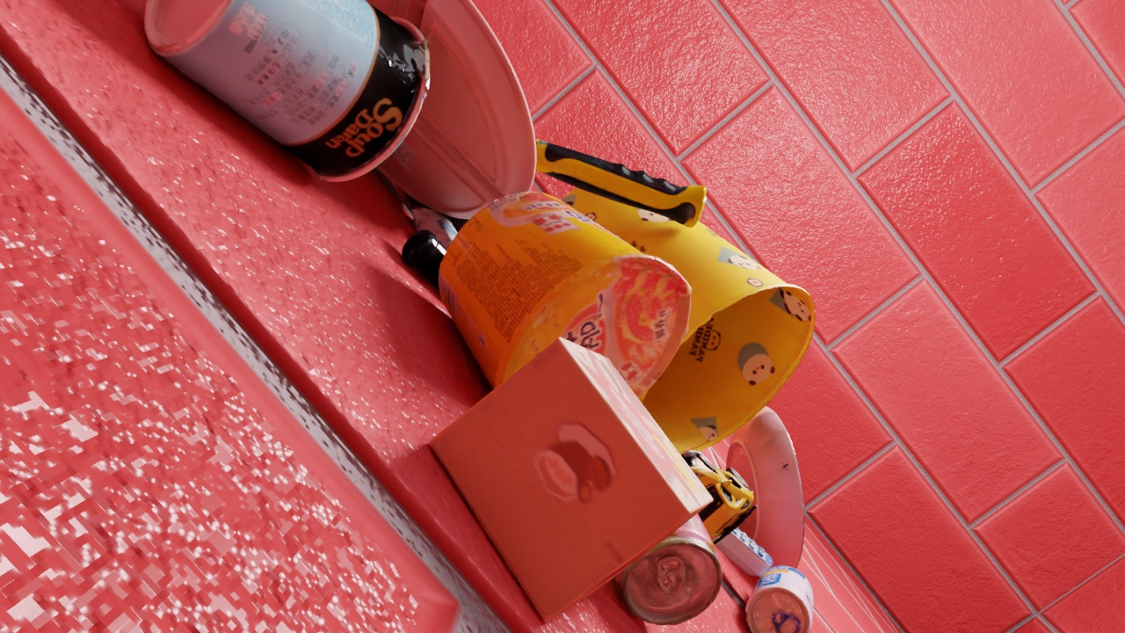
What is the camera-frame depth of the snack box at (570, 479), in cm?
37.8
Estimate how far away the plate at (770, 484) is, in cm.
91.8
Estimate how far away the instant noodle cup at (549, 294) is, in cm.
51.2
